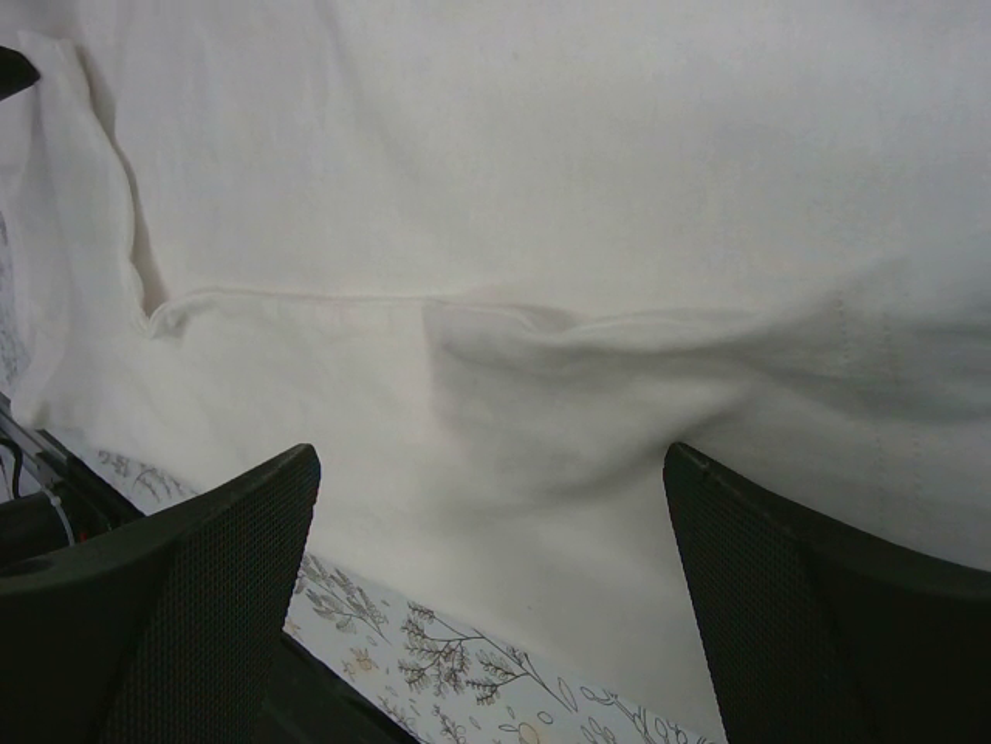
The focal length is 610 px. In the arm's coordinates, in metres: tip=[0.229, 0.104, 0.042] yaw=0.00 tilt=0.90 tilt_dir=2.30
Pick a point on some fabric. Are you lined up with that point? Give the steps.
Fabric: pixel (486, 251)
Going straight down, the gripper lands at: (564, 424)
Error right in the image: about -0.028 m
Error up in the image: about 0.047 m
Image right, in the arm's axes = (cos(yaw), sin(yaw)) = (cos(0.00), sin(0.00)) = (1.000, 0.000)
Image up, in the arm's axes = (-sin(yaw), cos(yaw)) = (0.000, 1.000)
Move = error right * image right + error up * image up = -0.028 * (1.000, 0.000) + 0.047 * (0.000, 1.000) = (-0.028, 0.047) m
Target = tip + move = (0.229, 0.104) + (-0.028, 0.047) = (0.201, 0.151) m
Length of the move = sqrt((-0.028)^2 + 0.047^2) = 0.055 m
Lined up (within 0.02 m)? 0.055 >= 0.02, so no
